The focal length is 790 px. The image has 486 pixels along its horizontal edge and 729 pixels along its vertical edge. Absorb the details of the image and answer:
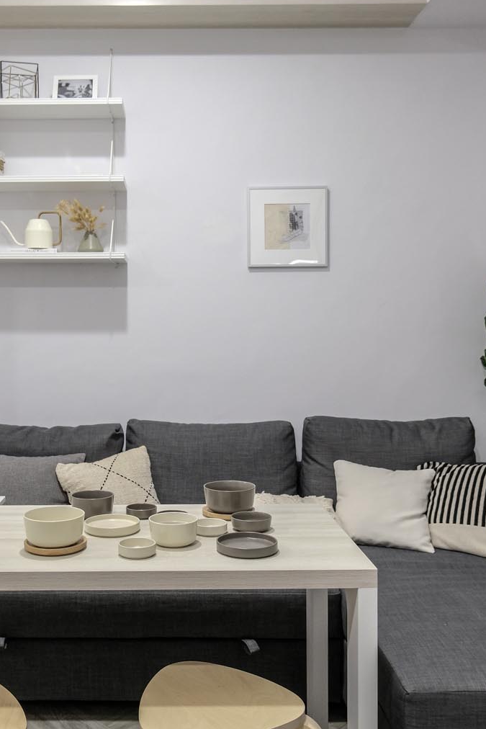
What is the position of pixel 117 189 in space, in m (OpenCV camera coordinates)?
(-0.54, -0.74, 3.36)

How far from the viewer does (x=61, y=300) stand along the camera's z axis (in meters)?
3.39

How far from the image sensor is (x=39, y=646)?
2440 millimetres

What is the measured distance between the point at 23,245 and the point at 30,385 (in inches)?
23.7

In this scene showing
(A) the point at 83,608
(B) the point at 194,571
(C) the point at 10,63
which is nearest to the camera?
(B) the point at 194,571

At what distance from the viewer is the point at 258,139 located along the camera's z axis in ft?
11.2

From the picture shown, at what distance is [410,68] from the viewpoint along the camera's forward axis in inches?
135

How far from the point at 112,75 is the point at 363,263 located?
1.34 metres

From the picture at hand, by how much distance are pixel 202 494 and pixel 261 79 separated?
5.80 ft

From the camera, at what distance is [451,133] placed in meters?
3.45

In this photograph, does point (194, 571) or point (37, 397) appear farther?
point (37, 397)

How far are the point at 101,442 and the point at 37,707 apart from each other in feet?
3.28

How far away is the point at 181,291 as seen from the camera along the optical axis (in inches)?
134

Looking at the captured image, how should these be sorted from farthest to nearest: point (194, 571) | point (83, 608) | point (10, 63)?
point (10, 63) > point (83, 608) > point (194, 571)

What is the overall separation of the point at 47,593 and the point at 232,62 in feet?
7.51

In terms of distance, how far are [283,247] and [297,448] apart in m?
0.87

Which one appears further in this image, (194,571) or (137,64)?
(137,64)

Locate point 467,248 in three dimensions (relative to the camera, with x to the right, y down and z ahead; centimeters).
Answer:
(97, -50, 346)

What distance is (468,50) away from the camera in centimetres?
343

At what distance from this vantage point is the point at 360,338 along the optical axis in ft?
11.3

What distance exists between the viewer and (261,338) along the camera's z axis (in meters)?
3.43

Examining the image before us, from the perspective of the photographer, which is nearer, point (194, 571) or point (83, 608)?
point (194, 571)

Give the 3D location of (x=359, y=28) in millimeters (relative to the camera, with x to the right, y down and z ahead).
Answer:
(491, -1417, 3390)
